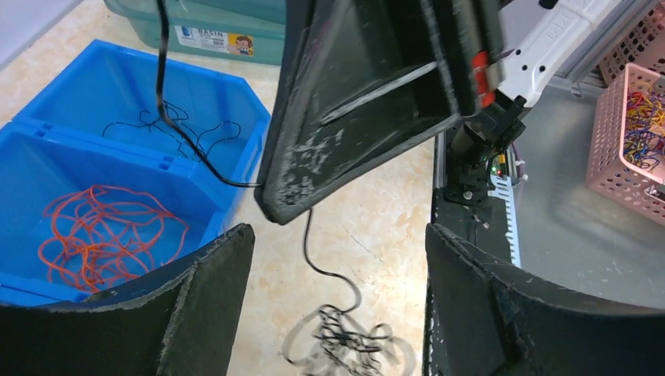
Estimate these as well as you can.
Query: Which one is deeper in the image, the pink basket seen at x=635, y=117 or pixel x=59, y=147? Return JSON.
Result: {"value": "pink basket seen at x=635, y=117"}
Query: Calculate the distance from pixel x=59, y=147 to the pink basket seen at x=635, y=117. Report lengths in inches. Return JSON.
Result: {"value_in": 34.5}
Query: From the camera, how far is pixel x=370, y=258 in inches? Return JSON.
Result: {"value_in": 18.1}
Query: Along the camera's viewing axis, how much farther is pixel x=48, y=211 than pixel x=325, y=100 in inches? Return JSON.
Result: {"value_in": 11.8}
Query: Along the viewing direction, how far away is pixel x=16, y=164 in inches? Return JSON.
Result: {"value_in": 14.2}
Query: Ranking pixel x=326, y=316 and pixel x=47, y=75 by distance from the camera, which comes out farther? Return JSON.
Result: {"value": "pixel x=47, y=75"}
